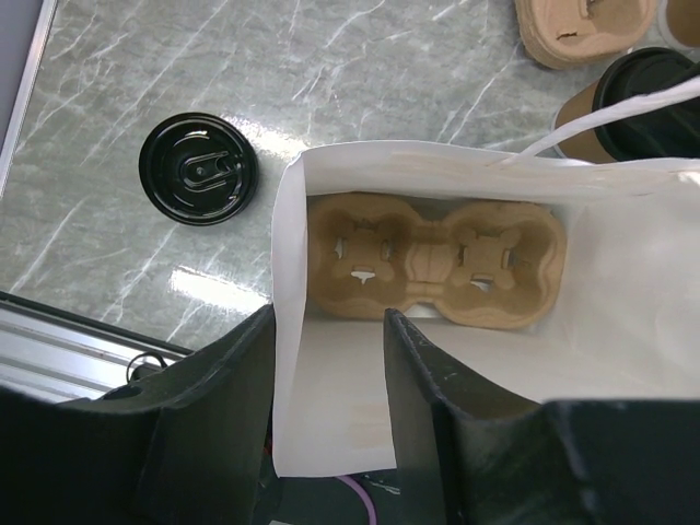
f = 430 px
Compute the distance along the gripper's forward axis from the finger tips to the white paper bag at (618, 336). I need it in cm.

Around 5.6 cm to go.

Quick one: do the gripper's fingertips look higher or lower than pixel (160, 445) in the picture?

In the picture, the gripper's fingertips appear higher than pixel (160, 445).

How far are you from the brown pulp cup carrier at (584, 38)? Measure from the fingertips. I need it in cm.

It measures 35.0 cm.

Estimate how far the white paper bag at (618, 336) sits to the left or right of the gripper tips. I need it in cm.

My estimate is 17.5 cm right.

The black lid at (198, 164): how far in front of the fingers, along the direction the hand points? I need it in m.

Still 0.205 m.

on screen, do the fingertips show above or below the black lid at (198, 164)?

In the photo, the fingertips are below the black lid at (198, 164).

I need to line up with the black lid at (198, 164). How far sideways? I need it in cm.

I'd say 12.0 cm left.

